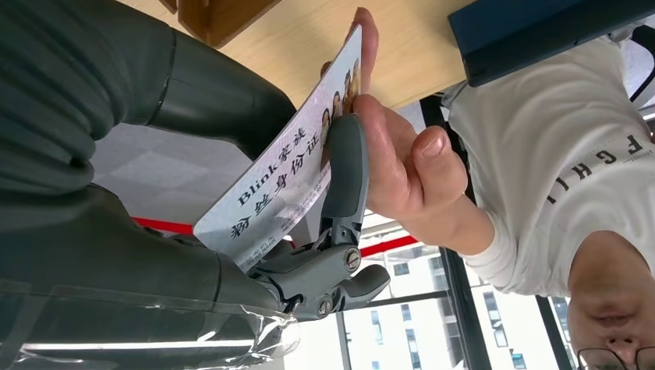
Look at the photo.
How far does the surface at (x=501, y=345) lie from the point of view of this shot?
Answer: Close to 2.79 m.
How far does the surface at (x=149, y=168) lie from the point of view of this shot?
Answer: Close to 2.36 m.
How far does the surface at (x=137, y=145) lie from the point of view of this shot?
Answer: Close to 2.06 m.
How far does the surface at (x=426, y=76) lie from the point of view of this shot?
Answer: Close to 0.55 m.
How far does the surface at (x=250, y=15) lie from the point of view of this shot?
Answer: Close to 0.23 m.
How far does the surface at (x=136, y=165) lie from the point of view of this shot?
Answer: Close to 2.30 m.
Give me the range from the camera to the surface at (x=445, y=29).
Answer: Roughly 0.46 m from the viewpoint.
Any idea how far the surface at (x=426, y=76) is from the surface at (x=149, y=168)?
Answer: Approximately 2.30 m.
